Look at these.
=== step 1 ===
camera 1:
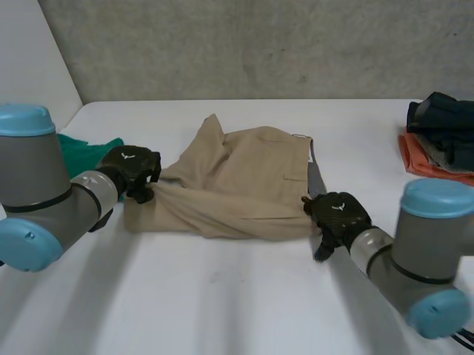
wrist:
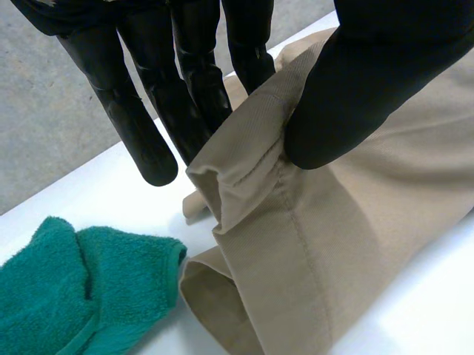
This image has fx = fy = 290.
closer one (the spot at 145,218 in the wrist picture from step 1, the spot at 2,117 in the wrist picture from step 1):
the spot at 145,218 in the wrist picture from step 1
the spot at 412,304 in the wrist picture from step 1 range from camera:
8.3 inches
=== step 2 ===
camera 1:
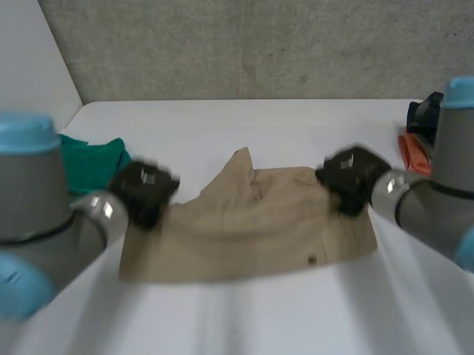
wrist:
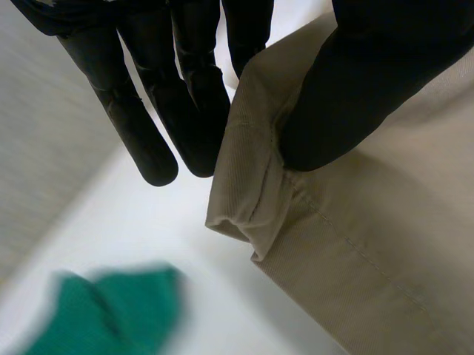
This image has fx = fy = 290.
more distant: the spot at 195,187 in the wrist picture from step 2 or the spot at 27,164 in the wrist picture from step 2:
the spot at 27,164 in the wrist picture from step 2
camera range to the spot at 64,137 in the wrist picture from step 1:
22.1 inches
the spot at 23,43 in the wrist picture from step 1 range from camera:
19.1 inches
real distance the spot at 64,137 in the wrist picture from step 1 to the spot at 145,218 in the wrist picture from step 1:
13.8 inches
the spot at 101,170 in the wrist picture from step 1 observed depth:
20.5 inches
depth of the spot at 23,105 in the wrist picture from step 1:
20.2 inches
